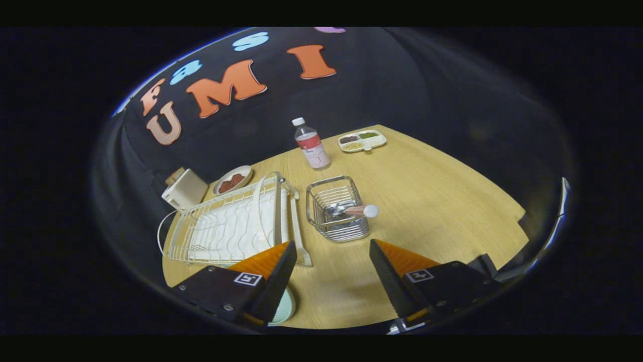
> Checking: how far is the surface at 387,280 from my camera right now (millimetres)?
90 mm.
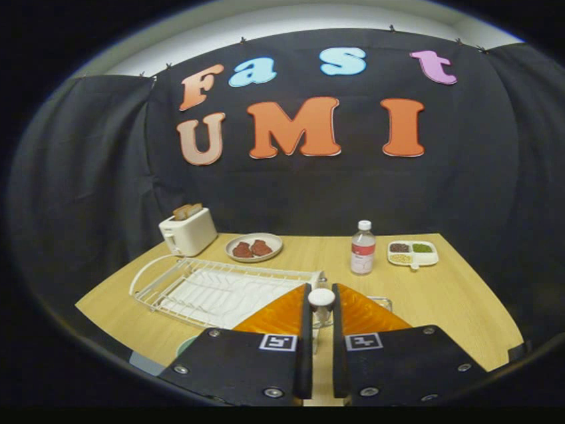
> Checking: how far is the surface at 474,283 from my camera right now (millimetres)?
372 mm.
